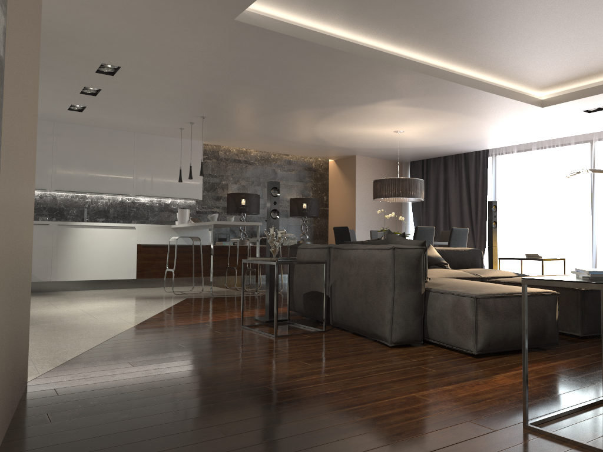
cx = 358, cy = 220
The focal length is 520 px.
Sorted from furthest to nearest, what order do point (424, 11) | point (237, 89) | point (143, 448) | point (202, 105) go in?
point (202, 105) > point (237, 89) > point (424, 11) > point (143, 448)

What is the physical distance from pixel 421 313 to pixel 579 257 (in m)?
6.14

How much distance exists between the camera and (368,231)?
34.4 feet

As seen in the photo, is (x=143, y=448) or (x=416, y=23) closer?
(x=143, y=448)

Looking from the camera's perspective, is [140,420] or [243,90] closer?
[140,420]

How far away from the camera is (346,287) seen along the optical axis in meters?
3.96

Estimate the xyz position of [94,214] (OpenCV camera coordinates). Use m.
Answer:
(-4.23, -0.10, 8.30)

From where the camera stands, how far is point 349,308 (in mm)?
3911

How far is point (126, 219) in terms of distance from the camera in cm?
859

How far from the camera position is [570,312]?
3892mm

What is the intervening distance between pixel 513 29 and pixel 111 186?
21.1 feet

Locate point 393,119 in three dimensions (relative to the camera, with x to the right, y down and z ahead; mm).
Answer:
(495, -1452, 7394)

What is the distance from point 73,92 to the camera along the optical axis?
6.23 m

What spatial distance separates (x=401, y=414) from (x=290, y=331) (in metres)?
2.13

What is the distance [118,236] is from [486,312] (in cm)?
647

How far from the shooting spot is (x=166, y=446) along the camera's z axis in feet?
5.69

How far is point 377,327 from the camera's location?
3575 millimetres

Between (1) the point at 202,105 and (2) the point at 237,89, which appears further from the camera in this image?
(1) the point at 202,105

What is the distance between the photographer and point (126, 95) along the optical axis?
6.31m

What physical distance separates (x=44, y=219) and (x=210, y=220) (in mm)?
2757

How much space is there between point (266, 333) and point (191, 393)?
61.4 inches

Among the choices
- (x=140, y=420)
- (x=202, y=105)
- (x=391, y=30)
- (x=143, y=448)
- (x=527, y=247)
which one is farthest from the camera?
(x=527, y=247)

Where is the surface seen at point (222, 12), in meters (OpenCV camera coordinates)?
(-1.06, -1.63, 4.06)
